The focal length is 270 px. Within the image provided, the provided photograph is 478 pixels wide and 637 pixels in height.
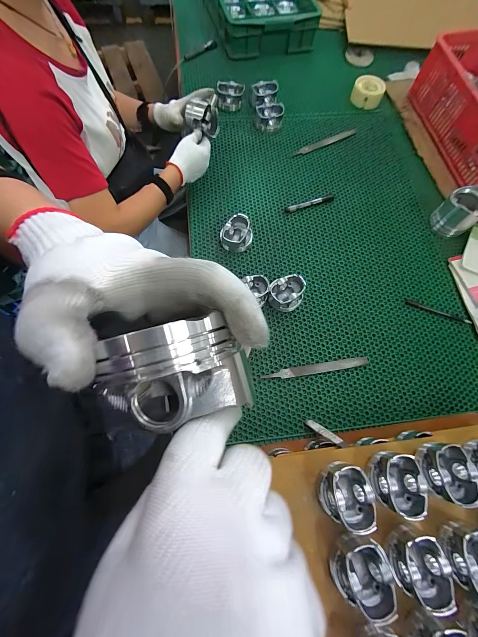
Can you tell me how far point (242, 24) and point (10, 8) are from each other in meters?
0.74

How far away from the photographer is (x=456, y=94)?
29.20 inches

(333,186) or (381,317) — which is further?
(333,186)

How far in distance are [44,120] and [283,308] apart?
21.64 inches

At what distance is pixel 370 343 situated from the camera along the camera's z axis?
621 mm

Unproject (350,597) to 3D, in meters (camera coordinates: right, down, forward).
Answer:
(0.150, 0.375, 0.365)

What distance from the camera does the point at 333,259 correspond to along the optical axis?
2.279 ft

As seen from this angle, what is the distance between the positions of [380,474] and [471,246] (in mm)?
619

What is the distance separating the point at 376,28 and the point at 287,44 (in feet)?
1.50

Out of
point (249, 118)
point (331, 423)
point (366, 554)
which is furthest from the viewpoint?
point (249, 118)

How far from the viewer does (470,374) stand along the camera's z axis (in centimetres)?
59.8

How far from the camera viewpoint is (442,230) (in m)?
0.71

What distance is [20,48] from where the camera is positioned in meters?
0.42

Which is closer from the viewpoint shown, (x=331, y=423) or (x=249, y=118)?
(x=331, y=423)

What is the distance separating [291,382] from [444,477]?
0.925ft

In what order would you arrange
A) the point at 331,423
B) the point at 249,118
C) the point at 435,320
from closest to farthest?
the point at 331,423 → the point at 435,320 → the point at 249,118

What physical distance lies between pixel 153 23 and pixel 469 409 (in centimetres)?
282.0

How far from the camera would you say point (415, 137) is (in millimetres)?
838

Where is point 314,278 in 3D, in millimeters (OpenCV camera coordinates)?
(188, -99, 673)

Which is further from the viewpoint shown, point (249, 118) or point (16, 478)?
point (249, 118)

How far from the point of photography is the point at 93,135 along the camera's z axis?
54.6cm

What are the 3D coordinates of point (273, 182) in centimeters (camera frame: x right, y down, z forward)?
(10.0, -38.9, 77.9)

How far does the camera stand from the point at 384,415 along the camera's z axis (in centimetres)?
57.1
